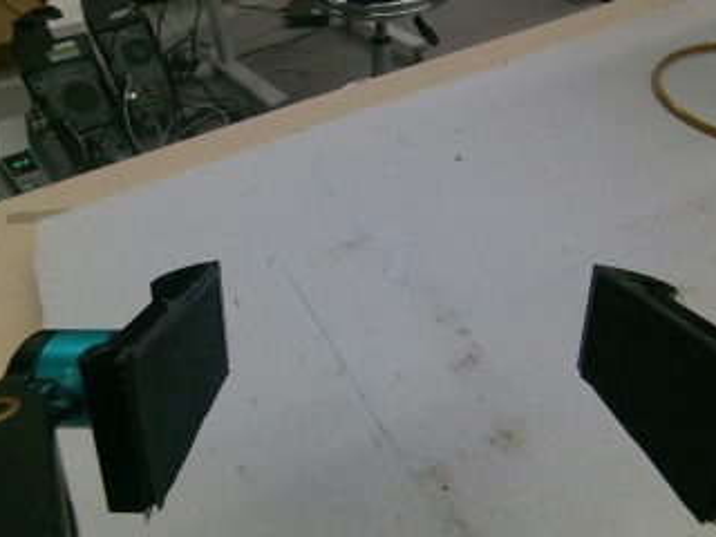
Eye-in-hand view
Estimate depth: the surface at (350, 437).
0.213 m
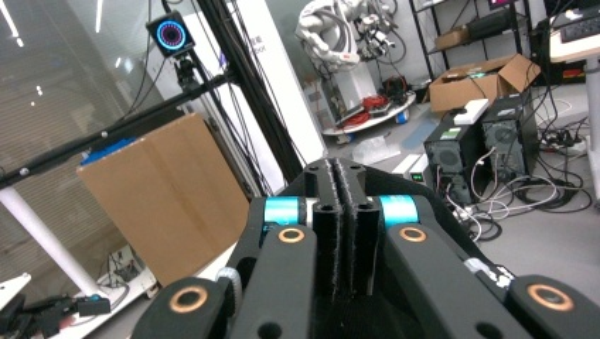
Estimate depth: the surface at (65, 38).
2.382 m
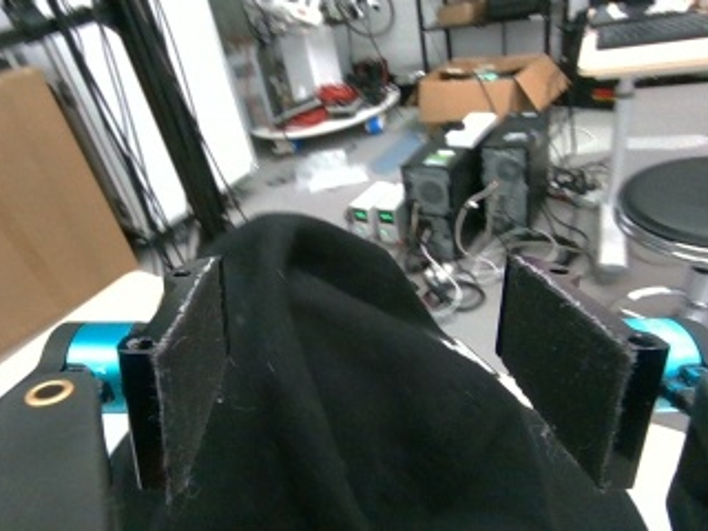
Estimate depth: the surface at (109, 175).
1.919 m
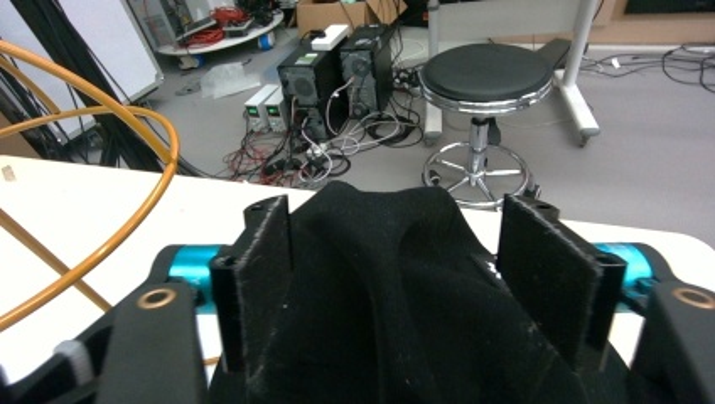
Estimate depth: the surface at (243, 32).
2.545 m
